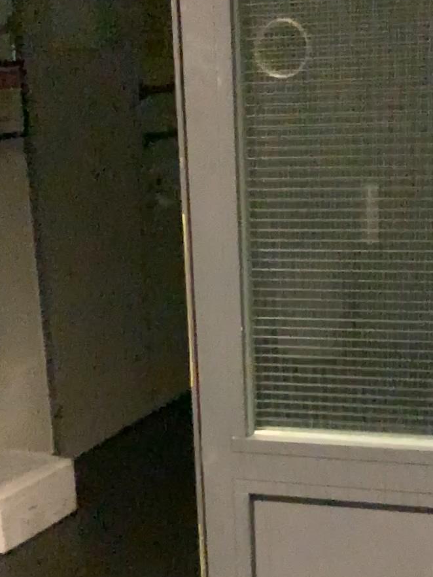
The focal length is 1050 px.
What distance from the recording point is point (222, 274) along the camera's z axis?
1347mm

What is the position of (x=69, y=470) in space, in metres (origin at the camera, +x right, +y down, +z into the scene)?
(-0.57, 0.70, 4.02)

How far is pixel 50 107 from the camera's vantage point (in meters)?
3.99

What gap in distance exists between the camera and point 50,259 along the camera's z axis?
401cm

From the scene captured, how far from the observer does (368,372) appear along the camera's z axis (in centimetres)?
133

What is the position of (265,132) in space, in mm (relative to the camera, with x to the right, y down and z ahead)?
(61, -192, 1308)

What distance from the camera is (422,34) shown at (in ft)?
4.02

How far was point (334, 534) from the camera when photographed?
137cm

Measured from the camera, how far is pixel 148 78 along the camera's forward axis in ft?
15.0

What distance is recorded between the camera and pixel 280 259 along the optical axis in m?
1.33

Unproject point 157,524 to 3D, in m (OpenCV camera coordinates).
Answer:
(-0.20, 0.81, 3.55)

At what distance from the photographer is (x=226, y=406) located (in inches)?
54.4
